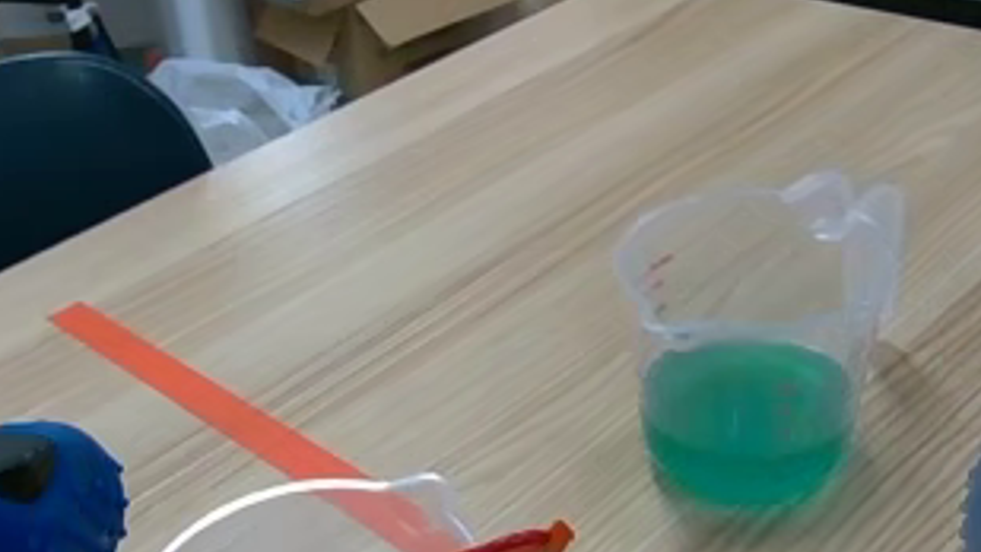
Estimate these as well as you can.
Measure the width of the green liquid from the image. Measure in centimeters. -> Roughly 6.9cm
